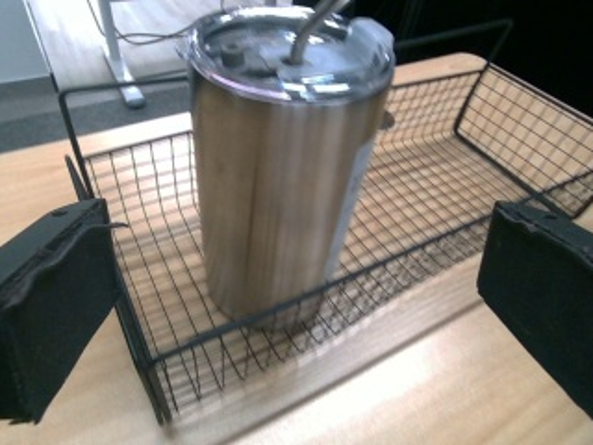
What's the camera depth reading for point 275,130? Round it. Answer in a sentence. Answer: Point 275,130 sits about 15 cm away.
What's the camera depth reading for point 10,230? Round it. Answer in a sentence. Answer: Point 10,230 sits about 29 cm away.
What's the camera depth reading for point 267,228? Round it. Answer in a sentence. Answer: Point 267,228 sits about 19 cm away.
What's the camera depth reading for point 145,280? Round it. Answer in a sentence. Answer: Point 145,280 sits about 27 cm away.
